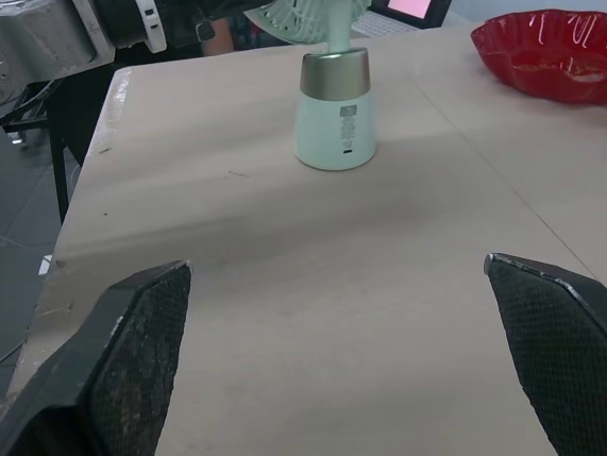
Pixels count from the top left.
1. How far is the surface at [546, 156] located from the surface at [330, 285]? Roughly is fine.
0.25 m
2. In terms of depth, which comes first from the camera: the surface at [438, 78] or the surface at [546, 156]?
the surface at [546, 156]
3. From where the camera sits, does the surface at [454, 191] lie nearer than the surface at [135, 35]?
no
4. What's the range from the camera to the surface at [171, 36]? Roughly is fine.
0.28 m
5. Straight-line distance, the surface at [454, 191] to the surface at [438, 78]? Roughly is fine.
0.24 m
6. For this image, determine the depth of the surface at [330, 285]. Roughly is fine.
0.29 m
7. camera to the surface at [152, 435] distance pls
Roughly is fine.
0.07 m
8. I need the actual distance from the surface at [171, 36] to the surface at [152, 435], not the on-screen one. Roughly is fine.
0.28 m
